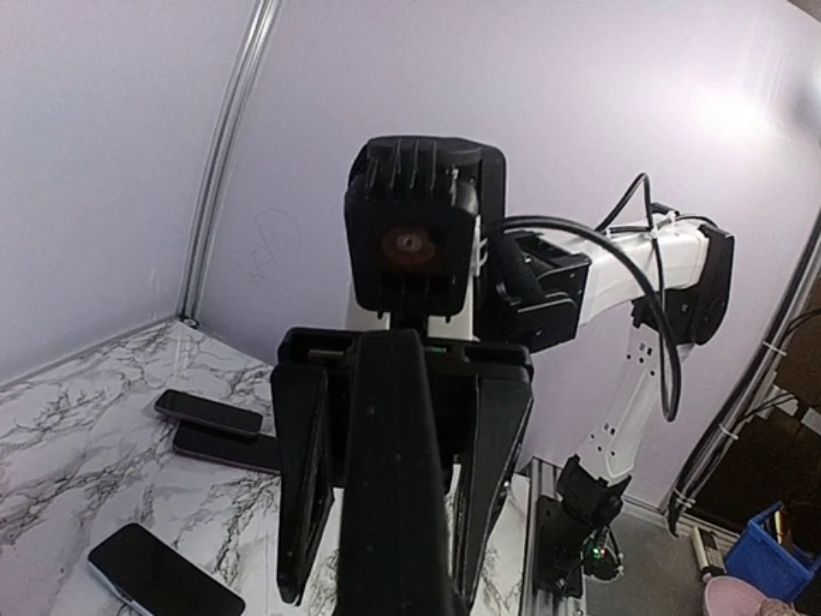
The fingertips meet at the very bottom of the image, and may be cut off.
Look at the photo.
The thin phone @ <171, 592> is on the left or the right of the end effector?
left
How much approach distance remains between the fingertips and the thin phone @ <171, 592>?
0.17 metres
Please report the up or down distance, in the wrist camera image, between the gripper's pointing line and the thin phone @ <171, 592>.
0.26 metres down
